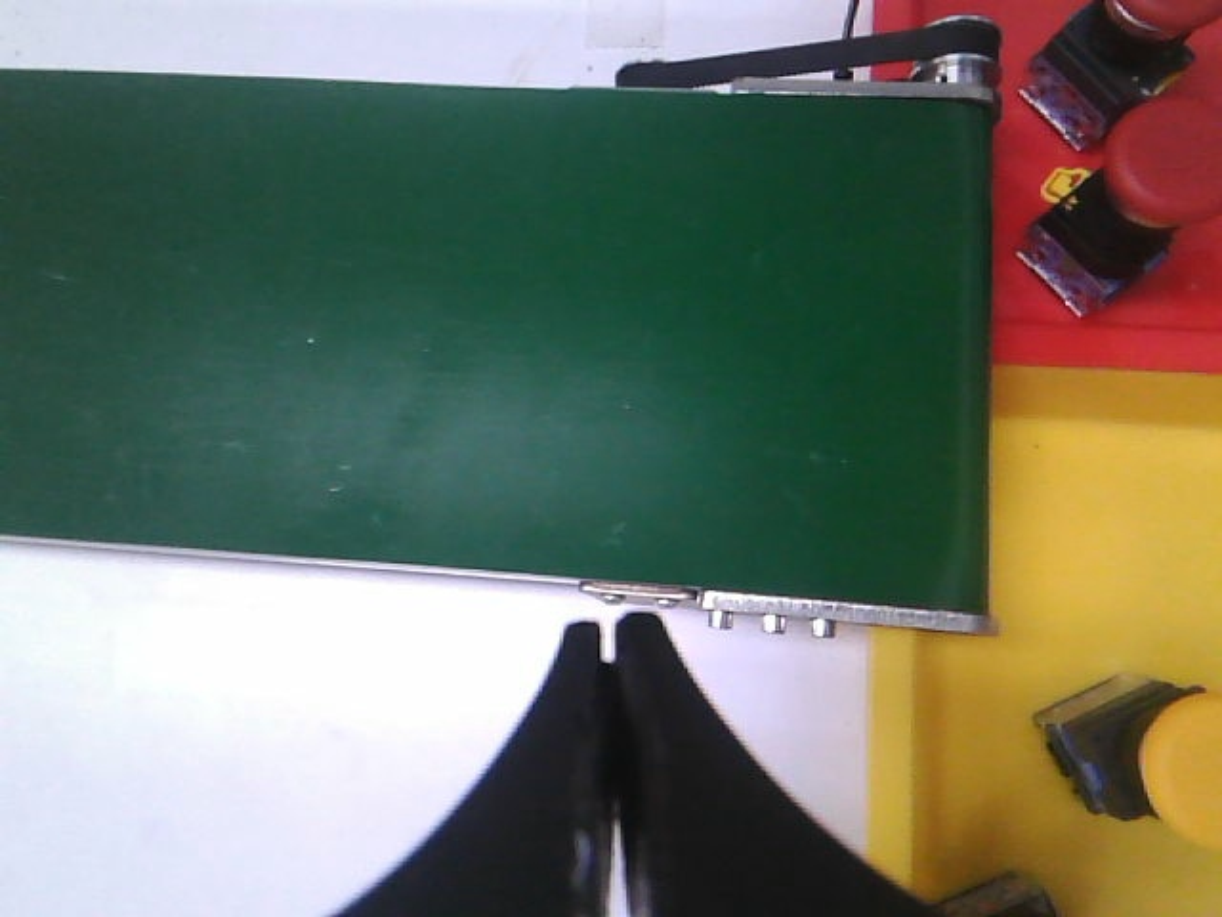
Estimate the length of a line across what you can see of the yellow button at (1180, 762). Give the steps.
Physical size ≈ 3.2 cm
Edge pixels: (1180, 700), (1180, 833)
Size in the image = 833 - 700 = 133 px
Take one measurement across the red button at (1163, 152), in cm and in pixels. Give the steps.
Physical size ≈ 3.6 cm
Edge pixels: (1163, 98), (1163, 226)
Size in the image = 226 - 98 = 128 px
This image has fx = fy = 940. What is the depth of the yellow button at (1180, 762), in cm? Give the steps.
Depth = focal length × physical size / size in the image = 940 × 3.2 / 133 = 22.6 cm
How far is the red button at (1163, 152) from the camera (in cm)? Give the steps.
Depth = focal length × physical size / size in the image = 940 × 3.6 / 128 = 26.4 cm
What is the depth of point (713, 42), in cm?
36.7
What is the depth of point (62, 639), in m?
0.342
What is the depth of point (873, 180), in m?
0.277
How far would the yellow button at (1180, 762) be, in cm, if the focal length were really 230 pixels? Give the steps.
Depth = focal length × physical size / size in the image = 230 × 3.2 / 133 = 5.5 cm
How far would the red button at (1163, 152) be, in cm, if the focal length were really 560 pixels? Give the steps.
Depth = focal length × physical size / size in the image = 560 × 3.6 / 128 = 15.8 cm
